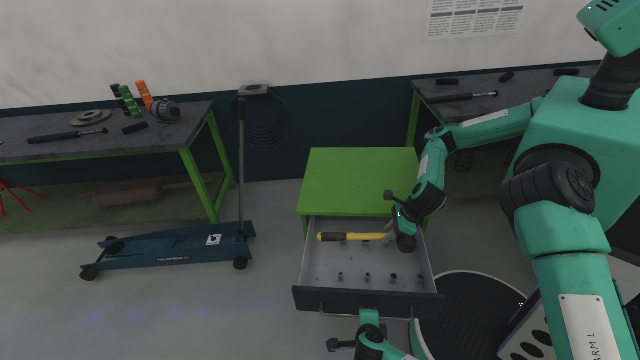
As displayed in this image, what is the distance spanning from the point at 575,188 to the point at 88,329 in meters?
2.22

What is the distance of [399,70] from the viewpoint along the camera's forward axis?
1951mm

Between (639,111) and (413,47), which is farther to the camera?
(413,47)

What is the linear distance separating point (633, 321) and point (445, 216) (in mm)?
1055

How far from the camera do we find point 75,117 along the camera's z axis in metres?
1.88

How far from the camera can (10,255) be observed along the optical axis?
2.02 m

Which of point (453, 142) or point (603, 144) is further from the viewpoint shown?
point (453, 142)

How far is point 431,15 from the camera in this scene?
1.74 m

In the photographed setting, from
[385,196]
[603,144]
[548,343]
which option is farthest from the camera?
[548,343]

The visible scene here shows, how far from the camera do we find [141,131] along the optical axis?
168.4cm

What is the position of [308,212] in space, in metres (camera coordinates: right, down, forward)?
(-0.043, 0.121, 1.013)

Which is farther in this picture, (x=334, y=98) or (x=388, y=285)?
(x=334, y=98)

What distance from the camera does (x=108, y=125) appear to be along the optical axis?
5.870 feet

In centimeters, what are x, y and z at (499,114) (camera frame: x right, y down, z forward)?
(58.7, -21.4, 89.0)

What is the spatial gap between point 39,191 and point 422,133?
10.783 feet

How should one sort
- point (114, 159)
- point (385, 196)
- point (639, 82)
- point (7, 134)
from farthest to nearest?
point (114, 159) → point (7, 134) → point (385, 196) → point (639, 82)

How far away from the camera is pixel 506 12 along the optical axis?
174.6 centimetres

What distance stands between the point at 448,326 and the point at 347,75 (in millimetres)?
1629

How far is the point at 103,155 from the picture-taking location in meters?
1.60

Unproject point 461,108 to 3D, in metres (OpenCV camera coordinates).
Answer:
(0.813, -0.411, 1.565)

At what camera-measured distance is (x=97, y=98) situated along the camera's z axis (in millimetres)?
1989

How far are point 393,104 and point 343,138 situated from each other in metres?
0.47

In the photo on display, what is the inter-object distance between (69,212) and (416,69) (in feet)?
9.22
